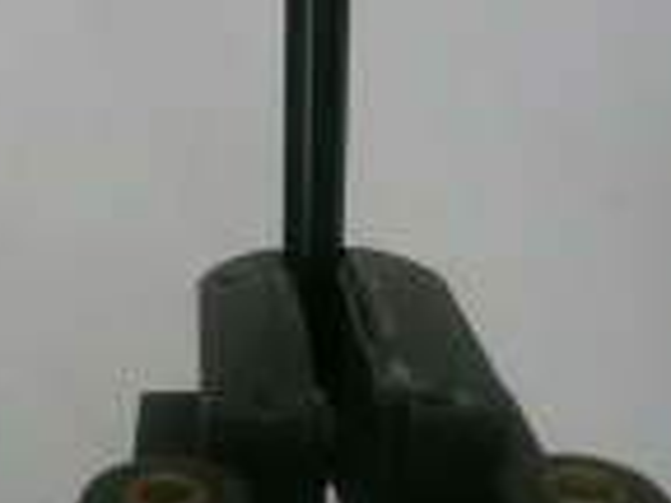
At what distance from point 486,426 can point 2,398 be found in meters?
0.17

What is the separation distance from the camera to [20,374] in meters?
0.22

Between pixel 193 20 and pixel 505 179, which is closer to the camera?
pixel 505 179

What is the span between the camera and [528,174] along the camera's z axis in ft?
0.69

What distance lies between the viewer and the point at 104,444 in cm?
21.0

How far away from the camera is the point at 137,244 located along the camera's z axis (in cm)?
22.3

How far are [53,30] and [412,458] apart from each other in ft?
0.64

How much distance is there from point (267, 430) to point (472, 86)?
0.15 metres

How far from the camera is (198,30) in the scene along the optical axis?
0.24 m

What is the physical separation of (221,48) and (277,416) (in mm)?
168

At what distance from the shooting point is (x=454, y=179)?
8.43 inches

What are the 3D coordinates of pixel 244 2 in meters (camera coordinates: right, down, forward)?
(-0.021, -0.056, 0.237)

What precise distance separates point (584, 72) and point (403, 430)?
15.4cm

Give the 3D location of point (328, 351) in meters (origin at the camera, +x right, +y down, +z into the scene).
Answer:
(-0.001, 0.010, 0.095)

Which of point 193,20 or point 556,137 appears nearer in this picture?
point 556,137

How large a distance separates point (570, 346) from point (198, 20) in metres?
0.11

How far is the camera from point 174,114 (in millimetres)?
231

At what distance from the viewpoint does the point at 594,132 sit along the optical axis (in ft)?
0.69

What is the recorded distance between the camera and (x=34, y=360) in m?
0.22

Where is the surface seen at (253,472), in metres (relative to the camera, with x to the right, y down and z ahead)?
(-0.006, 0.017, 0.078)
